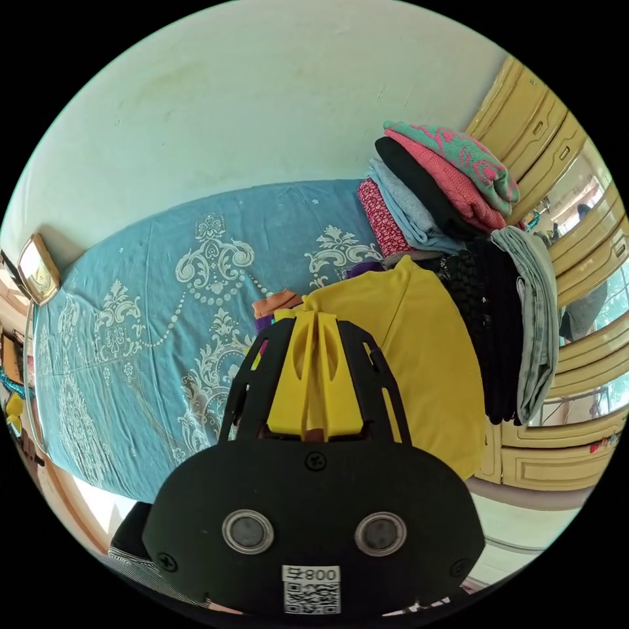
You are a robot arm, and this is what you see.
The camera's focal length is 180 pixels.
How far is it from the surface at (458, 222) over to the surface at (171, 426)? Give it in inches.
42.6
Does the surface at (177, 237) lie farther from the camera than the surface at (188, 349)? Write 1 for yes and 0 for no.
1
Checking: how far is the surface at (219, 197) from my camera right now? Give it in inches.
27.1
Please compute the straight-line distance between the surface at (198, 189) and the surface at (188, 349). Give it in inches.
29.1
